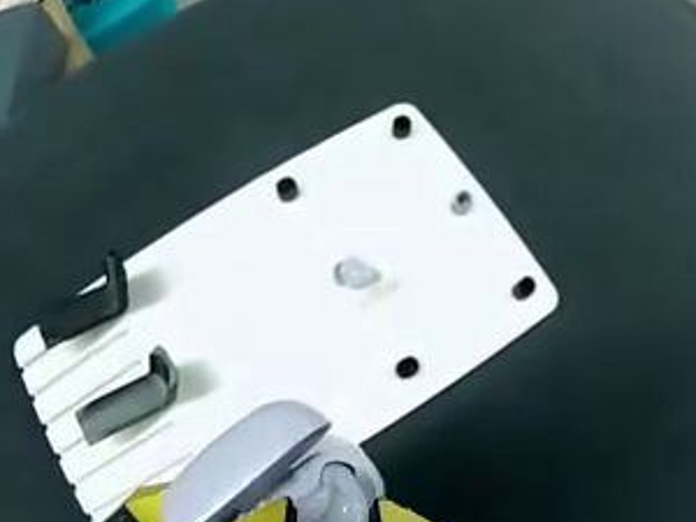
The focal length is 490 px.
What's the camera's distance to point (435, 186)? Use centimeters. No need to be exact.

29 cm.

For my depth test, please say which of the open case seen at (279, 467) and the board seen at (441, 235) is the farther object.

The board.

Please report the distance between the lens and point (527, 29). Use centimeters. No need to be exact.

34 cm.

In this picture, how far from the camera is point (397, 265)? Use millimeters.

271 mm.

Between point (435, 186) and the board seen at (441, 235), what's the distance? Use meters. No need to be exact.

0.03 m.

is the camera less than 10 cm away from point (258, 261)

No.

